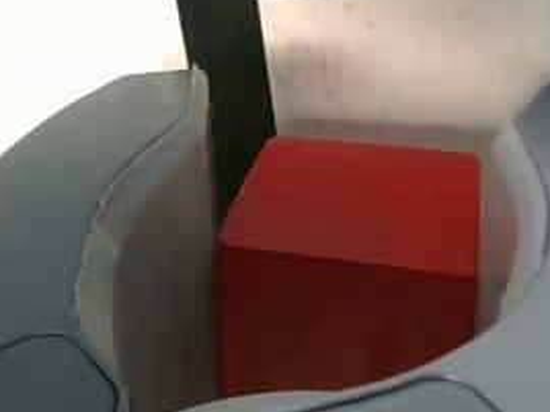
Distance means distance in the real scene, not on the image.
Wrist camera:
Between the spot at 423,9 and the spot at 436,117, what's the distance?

roughly 2.5 centimetres

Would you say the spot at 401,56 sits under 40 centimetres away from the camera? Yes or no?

yes

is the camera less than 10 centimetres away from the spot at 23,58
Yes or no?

no

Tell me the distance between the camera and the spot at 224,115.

roughly 18.7 centimetres

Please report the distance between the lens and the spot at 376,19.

roughly 17.2 centimetres

